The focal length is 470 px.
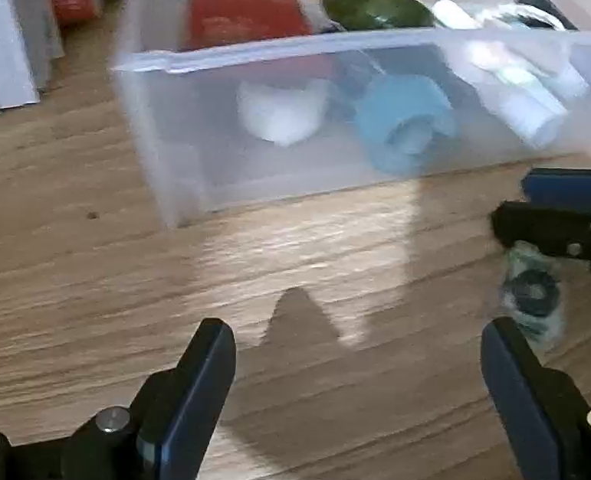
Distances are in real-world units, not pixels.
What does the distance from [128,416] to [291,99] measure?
9.9 cm

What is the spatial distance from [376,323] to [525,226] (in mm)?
66

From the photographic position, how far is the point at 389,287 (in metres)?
0.166

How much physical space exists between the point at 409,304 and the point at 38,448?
127 mm

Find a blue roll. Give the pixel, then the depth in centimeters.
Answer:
(402, 122), 16.0 centimeters

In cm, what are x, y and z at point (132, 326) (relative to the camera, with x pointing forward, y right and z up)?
(15.7, -5.7, -3.1)

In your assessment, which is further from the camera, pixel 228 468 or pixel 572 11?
pixel 572 11

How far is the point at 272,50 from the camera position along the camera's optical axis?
12.0cm

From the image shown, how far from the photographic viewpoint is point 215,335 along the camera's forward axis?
0.108 metres

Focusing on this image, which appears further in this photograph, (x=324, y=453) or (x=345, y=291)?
(x=345, y=291)

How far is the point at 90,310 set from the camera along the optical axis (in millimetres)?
160

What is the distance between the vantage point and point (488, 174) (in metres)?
0.197

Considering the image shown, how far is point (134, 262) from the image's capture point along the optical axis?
0.561 ft

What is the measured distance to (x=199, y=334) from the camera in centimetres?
10.8

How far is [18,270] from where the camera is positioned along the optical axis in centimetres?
16.8

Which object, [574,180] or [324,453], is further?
[574,180]

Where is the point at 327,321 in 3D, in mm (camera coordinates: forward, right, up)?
(159, 11, -28)

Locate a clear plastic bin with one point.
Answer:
[284,164]

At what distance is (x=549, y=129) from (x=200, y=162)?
5.85 inches
